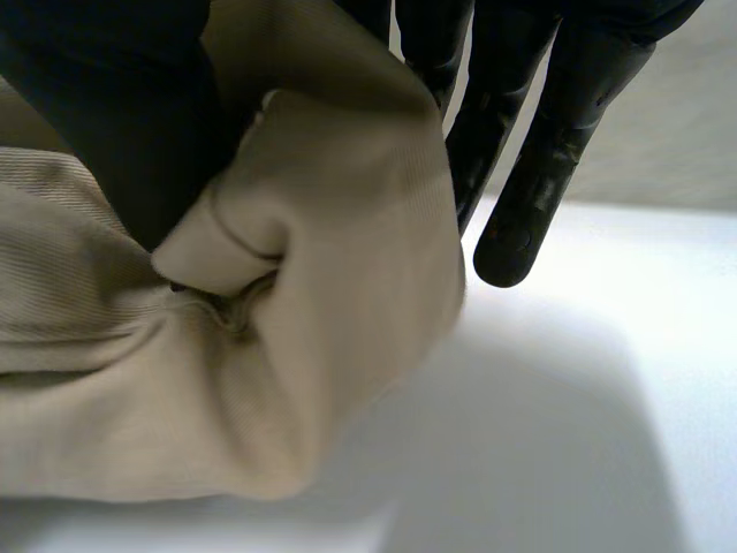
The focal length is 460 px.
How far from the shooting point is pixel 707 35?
1.403 ft

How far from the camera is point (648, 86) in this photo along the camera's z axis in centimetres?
45.8

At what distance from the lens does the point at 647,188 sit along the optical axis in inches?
19.11

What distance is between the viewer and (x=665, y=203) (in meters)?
0.483

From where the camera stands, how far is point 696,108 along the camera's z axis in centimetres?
44.8

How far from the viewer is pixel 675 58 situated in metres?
0.442

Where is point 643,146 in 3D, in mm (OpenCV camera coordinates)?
(295, -133, 476)

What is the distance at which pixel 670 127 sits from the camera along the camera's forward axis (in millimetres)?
461

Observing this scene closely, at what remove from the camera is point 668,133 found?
463mm

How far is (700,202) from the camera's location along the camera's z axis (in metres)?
0.470
